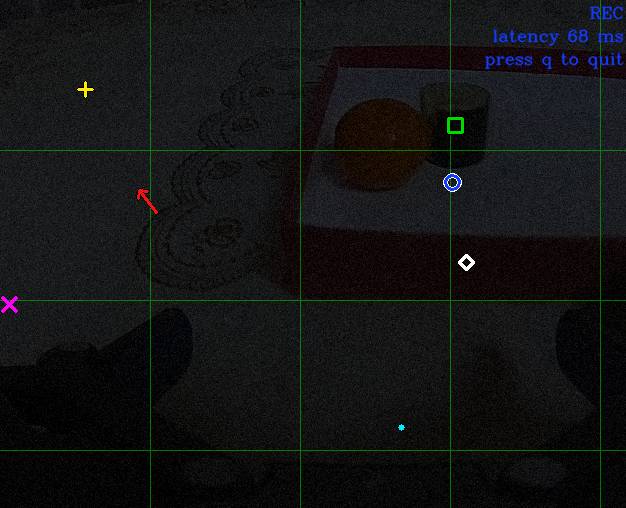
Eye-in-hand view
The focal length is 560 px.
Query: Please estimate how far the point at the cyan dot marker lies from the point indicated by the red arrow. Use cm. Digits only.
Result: 18.6
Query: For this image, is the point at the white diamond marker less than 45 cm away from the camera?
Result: Yes.
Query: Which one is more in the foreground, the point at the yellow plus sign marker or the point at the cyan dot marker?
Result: point at the cyan dot marker
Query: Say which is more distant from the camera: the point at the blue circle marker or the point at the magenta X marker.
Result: point at the blue circle marker
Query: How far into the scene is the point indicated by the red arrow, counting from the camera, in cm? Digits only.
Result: 28.0
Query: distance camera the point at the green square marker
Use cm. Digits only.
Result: 25.4
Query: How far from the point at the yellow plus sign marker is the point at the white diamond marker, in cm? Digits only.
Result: 34.1
